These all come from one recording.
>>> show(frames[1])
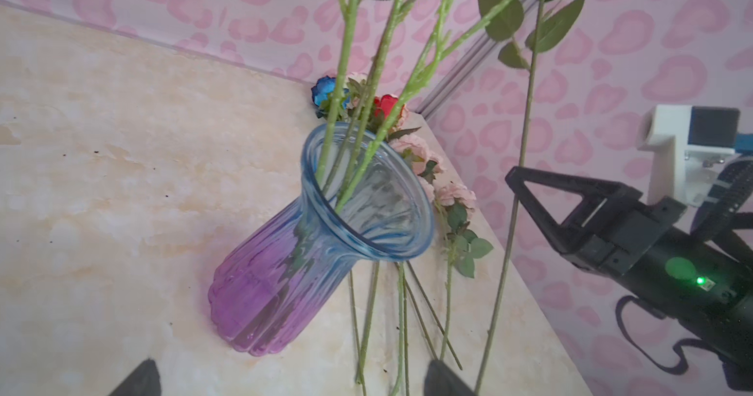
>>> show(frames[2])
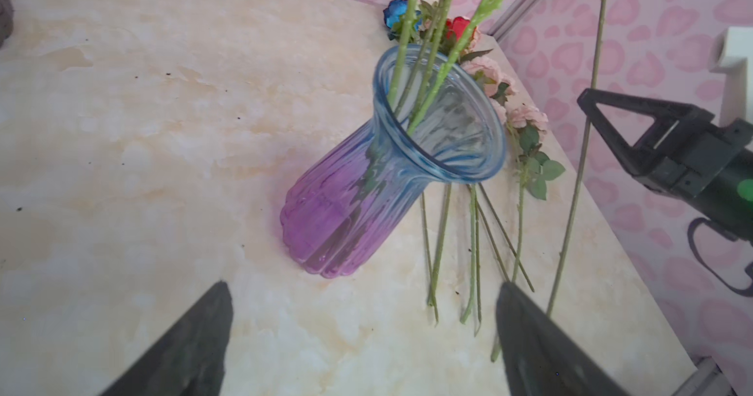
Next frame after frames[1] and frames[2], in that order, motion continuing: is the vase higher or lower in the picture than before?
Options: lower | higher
higher
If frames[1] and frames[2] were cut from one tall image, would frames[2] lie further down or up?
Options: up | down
down
